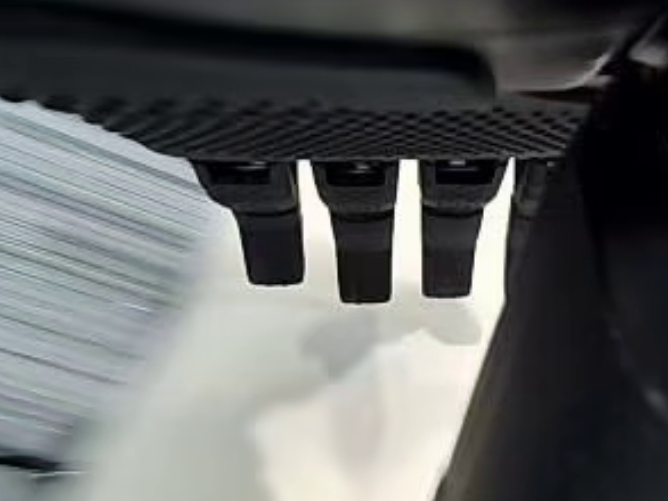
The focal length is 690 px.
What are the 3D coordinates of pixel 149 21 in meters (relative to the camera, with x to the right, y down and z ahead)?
(-0.016, -0.020, 0.063)

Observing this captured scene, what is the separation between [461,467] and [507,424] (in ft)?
0.047

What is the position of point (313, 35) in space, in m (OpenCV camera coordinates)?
(-0.002, -0.020, 0.063)

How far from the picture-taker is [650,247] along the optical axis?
0.177 feet

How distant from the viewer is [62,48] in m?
0.067

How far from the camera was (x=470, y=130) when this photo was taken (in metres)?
0.081

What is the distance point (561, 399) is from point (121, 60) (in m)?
0.052

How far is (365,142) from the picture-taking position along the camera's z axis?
0.086m

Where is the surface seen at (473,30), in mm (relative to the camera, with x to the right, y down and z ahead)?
(13, -20, 60)

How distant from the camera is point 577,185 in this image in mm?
63

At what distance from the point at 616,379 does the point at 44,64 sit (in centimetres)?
6.0

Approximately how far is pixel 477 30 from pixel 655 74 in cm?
1.8

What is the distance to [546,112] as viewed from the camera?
0.245ft

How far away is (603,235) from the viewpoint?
0.058 m

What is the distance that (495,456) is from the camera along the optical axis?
71 millimetres

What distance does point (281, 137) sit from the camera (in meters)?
0.085
